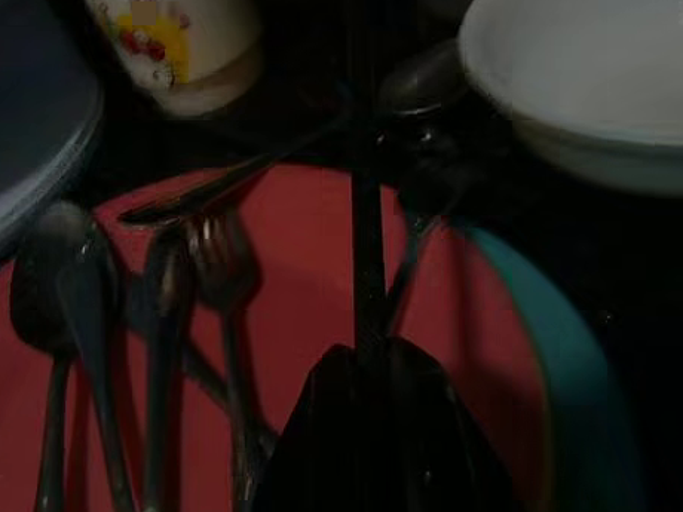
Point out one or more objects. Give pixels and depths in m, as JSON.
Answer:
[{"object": "cutlery", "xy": [158, 364], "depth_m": 0.187}, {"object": "white cup", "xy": [171, 15], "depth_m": 0.310}]

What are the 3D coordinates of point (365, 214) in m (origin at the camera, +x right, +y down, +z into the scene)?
(0.005, -0.008, 0.117)

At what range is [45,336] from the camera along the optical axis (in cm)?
19.7

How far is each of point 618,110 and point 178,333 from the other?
0.19 metres

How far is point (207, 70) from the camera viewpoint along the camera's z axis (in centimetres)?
33.0

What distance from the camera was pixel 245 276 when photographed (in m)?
0.21

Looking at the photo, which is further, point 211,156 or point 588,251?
point 211,156

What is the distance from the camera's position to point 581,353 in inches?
6.31

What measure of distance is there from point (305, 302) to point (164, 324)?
47 millimetres

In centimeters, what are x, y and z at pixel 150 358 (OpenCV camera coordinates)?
(-6.0, 3.2, 19.0)

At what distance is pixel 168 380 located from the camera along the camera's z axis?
18.4 centimetres

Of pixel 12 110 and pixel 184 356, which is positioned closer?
pixel 184 356

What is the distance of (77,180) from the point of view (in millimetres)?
333

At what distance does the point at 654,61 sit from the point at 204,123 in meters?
0.22

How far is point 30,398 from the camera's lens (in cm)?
19.5

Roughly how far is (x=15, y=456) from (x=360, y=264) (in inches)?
5.44

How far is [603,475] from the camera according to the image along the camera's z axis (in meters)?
0.14

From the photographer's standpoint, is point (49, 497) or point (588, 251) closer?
point (49, 497)
